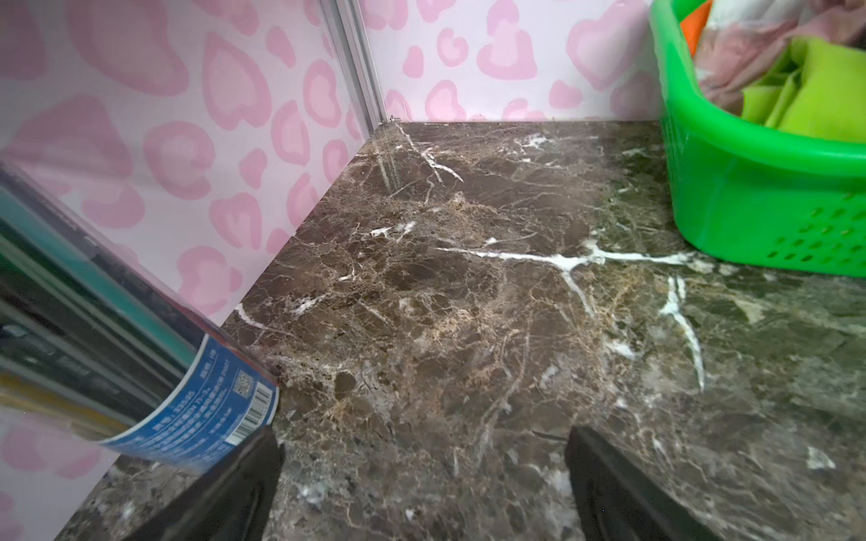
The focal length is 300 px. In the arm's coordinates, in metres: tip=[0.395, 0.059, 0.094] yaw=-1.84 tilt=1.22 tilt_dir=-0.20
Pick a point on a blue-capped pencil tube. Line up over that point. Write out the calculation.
Blue-capped pencil tube: pixel (140, 375)
Where the gripper would land: (457, 490)
Gap right in the image ≈ -0.129 m
Gap up in the image ≈ 0.032 m
Image right, in the arm's axes = (cos(yaw), sin(yaw)) = (cos(-1.84), sin(-1.84)) = (-0.266, -0.964)
Image up, in the arm's axes = (-sin(yaw), cos(yaw)) = (0.964, -0.266)
Move = gap right * image right + gap up * image up = -0.129 * (-0.266, -0.964) + 0.032 * (0.964, -0.266) = (0.065, 0.116) m
New position = tip + move = (0.395, 0.059) + (0.065, 0.116) = (0.460, 0.175) m
Distance to move = sqrt(0.065^2 + 0.116^2) = 0.133 m
Lined up before moving (within 0.02 m)? 0.133 >= 0.02, so no
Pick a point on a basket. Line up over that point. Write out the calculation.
Basket: pixel (750, 186)
Where the gripper would land: (457, 490)
Gap right in the image ≈ 0.172 m
Gap up in the image ≈ 0.112 m
Image right, in the arm's axes = (cos(yaw), sin(yaw)) = (cos(-1.84), sin(-1.84)) = (-0.266, -0.964)
Image up, in the arm's axes = (-sin(yaw), cos(yaw)) = (0.964, -0.266)
Move = gap right * image right + gap up * image up = 0.172 * (-0.266, -0.964) + 0.112 * (0.964, -0.266) = (0.062, -0.196) m
New position = tip + move = (0.395, 0.059) + (0.062, -0.196) = (0.457, -0.137) m
Distance to move = sqrt(0.062^2 + (-0.196)^2) = 0.206 m
Lined up before moving (within 0.02 m)? 0.206 >= 0.02, so no
